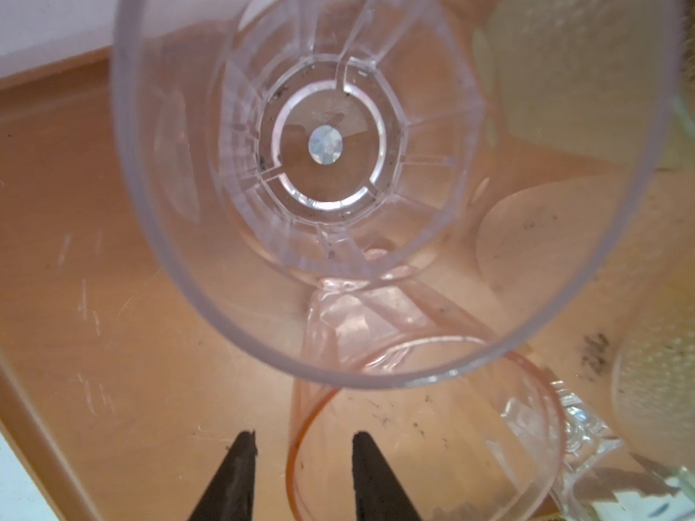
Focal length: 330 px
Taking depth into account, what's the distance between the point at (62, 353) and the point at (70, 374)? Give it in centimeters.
1.1 cm.
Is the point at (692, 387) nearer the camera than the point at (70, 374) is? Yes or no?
Yes.
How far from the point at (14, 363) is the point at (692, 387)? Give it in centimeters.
24.1 cm.
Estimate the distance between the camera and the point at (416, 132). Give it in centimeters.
14.0 cm.
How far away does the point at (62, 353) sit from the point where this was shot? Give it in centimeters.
13.6 cm.
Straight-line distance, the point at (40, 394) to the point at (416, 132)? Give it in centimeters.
20.8 cm.
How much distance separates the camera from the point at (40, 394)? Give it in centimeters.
14.0 cm.
